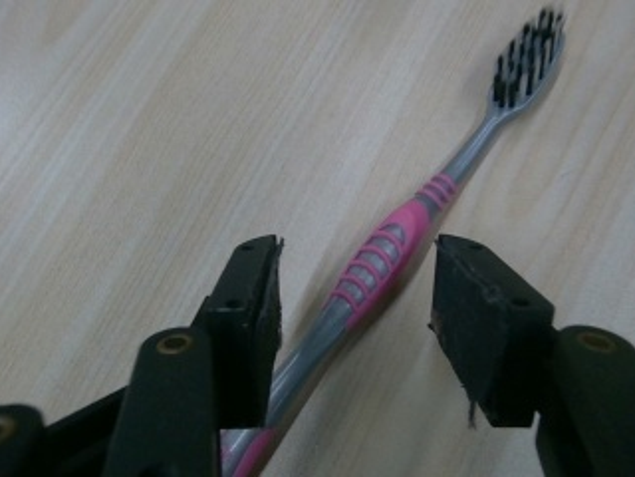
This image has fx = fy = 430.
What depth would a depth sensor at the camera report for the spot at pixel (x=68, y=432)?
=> 6.2 cm
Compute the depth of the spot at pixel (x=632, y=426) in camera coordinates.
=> 5.0 cm
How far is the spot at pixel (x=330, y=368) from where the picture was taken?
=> 12.1 cm
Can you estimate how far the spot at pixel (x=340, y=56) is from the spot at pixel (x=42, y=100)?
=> 11.0 cm
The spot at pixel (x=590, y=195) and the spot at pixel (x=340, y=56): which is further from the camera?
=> the spot at pixel (x=340, y=56)
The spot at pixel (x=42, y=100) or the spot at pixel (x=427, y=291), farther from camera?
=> the spot at pixel (x=42, y=100)
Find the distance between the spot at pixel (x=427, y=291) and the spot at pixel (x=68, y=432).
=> 9.1 cm
